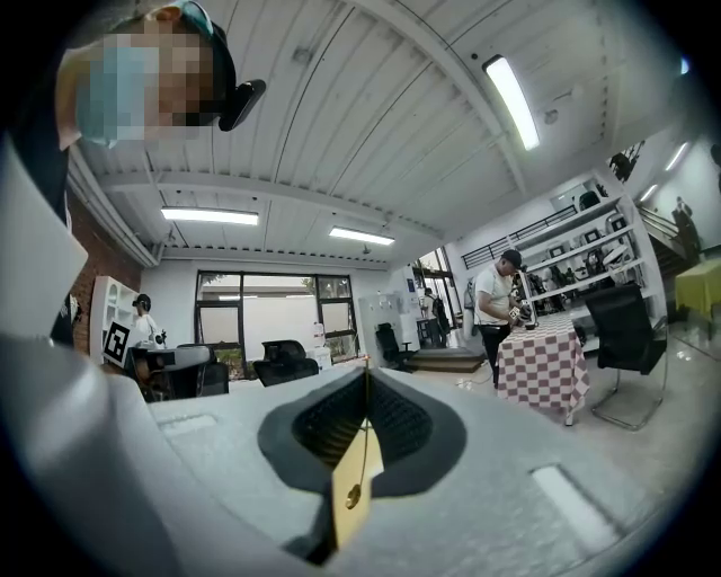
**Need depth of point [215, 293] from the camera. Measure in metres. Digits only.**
3.064

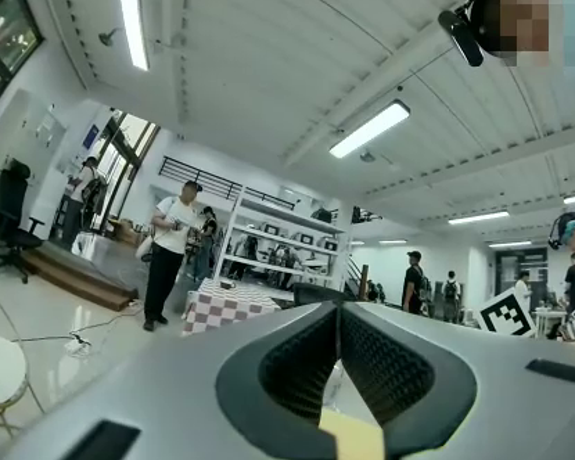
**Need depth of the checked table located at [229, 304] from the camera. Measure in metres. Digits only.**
1.547

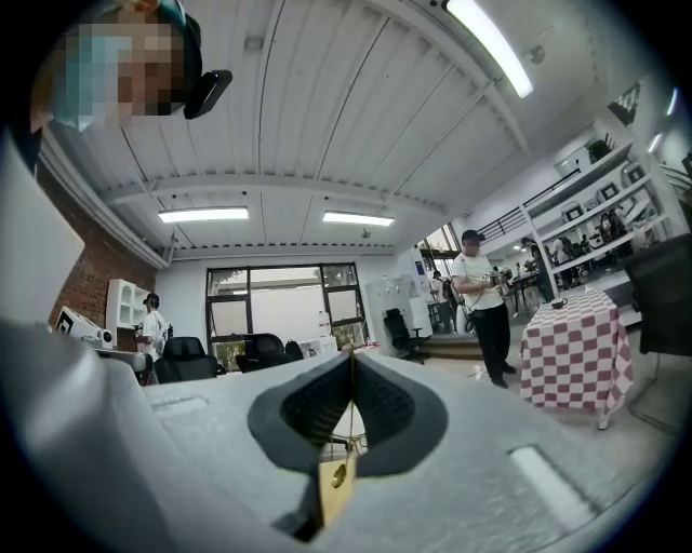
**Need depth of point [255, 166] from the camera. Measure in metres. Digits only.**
1.666

